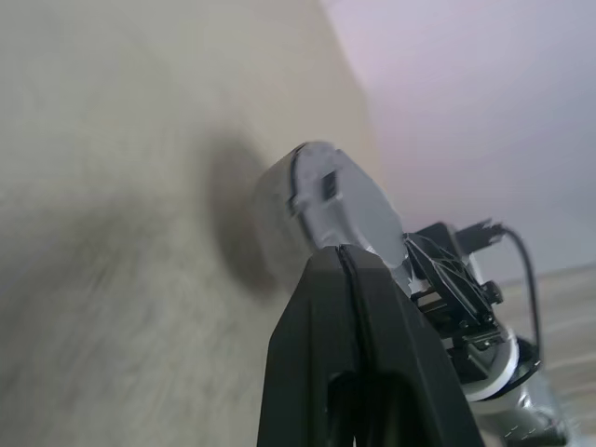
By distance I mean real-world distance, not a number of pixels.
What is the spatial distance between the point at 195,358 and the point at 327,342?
0.312 feet

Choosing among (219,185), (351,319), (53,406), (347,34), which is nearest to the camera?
(351,319)

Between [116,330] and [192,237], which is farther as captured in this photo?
[192,237]

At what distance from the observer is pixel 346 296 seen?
2.77 inches

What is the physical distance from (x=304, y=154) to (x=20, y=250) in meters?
0.118

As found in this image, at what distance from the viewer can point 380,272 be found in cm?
7.6

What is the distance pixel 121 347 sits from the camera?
0.110m

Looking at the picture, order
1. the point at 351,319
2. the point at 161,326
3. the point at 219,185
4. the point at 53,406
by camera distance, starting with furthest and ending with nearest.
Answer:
the point at 219,185
the point at 161,326
the point at 53,406
the point at 351,319

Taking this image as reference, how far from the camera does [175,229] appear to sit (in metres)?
0.150

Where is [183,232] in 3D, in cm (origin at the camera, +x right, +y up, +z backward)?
(-4.8, -0.3, -15.5)

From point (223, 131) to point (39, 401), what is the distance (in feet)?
0.528

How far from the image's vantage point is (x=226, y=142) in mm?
211

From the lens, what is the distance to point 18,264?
89 millimetres

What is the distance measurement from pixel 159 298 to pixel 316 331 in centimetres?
8.7

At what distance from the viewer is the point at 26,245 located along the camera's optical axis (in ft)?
0.303

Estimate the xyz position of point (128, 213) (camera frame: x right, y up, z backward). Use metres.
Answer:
(-0.060, 0.004, -0.128)

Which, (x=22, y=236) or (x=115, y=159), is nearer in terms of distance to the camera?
(x=22, y=236)

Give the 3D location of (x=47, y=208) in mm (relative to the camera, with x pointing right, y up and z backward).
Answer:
(-69, 5, -101)

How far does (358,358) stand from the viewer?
60 mm

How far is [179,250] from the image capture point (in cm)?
14.8

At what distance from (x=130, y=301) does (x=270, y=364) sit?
0.250 feet

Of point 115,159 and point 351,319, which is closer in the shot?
point 351,319

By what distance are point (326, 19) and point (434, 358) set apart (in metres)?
0.663
